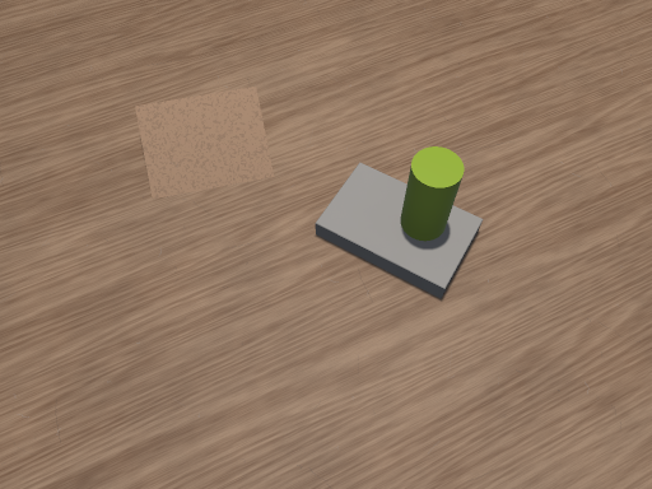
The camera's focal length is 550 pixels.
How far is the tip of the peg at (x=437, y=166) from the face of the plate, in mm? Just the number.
58
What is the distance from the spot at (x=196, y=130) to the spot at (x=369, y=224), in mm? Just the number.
148
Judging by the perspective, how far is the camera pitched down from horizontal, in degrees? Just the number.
59
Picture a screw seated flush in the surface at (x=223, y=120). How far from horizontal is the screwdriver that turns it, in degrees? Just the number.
63
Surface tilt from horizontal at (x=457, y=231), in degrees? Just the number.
0
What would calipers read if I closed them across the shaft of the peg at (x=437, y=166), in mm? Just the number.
31
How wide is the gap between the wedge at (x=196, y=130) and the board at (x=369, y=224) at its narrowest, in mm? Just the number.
53
